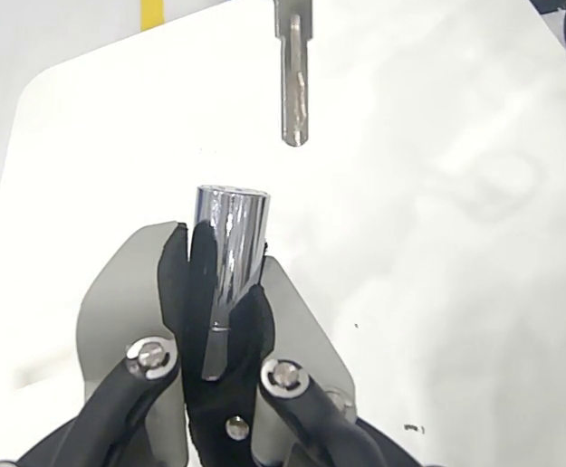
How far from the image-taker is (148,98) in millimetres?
508

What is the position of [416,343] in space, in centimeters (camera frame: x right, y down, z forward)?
(9.3, 7.8, 31.4)

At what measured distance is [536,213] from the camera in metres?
0.347

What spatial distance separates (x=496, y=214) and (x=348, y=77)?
0.201 metres

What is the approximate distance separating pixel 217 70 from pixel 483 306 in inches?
14.63

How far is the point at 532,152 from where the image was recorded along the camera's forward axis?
1.226 ft

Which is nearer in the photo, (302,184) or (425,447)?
(425,447)

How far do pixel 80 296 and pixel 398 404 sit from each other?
28.9 cm

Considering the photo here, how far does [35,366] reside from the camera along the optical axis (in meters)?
0.326

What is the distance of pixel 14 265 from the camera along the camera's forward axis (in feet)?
1.374

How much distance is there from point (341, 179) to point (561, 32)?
1165 mm

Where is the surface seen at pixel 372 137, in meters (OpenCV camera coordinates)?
(0.080, -0.087, 0.414)

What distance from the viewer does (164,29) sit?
569 mm

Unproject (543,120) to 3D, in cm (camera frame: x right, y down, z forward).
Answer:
(21.3, -9.2, 38.6)

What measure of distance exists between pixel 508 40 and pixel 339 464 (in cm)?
47.0

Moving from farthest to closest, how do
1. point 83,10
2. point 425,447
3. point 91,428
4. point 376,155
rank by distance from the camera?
point 83,10
point 376,155
point 425,447
point 91,428

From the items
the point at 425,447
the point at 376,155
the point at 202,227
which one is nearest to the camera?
the point at 202,227

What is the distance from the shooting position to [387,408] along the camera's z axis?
0.296 m

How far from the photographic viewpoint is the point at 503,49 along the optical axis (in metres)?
0.433

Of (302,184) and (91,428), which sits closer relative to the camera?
(91,428)

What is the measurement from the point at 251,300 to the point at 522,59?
0.422 meters

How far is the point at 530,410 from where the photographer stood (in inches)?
11.07
